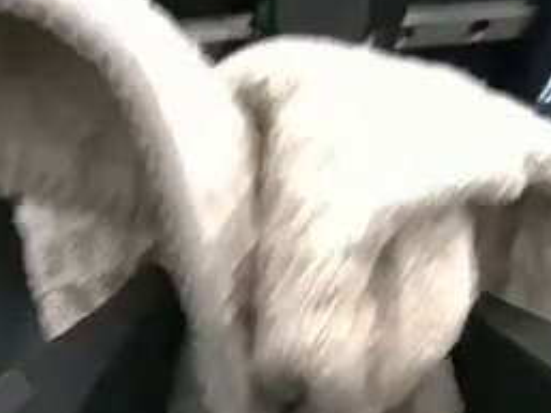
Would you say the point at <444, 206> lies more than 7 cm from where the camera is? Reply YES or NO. YES.
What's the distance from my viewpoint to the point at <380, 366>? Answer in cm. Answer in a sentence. That's 8.3 cm.
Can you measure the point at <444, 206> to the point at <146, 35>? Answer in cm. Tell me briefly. Looks like 4.5 cm.
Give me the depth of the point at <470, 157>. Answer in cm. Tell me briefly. Around 8.8 cm.
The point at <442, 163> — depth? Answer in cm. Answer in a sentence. It's about 8.7 cm away.
